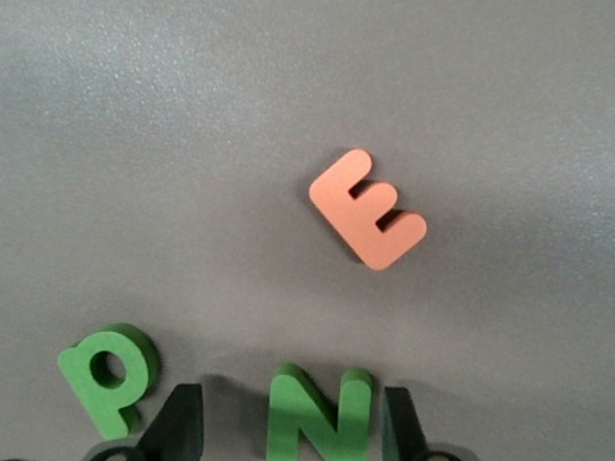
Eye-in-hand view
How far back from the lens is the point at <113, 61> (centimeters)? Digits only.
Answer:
15.5
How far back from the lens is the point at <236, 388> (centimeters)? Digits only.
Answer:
16.6
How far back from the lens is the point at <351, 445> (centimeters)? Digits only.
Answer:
15.6
